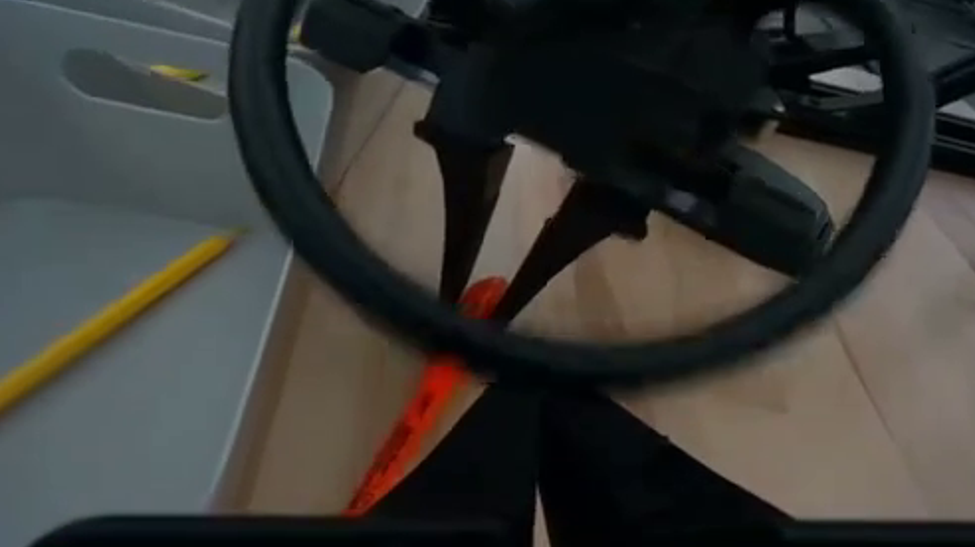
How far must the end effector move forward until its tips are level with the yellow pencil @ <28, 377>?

Approx. 7.4 centimeters

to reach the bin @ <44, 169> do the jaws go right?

No

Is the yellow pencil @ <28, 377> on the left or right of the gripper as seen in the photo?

Left

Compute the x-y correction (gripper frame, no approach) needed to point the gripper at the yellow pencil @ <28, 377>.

Left: 14.9 centimeters; down: 3.6 centimeters

